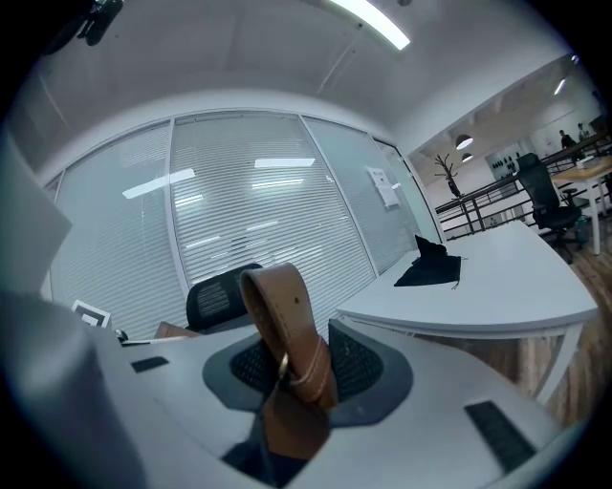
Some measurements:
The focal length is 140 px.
[request] Looking at this photo, is pixel (385, 250) or pixel (322, 310) farther from where the picture was taken?
[reply] That's pixel (385, 250).
[request] How far off is pixel (277, 320) from whoever took this picture? A rough figure will do.
[reply] That's 7 cm.
[request] At what distance from the camera does pixel (431, 183) appear? A rough figure will do.
[reply] Estimated at 296 cm.
[request] Compute the depth of pixel (372, 160) in camera coordinates. A rough figure will do.
[reply] Around 146 cm.
[request] Depth estimate for pixel (214, 176), please. A rough figure will do.
[reply] Roughly 69 cm.
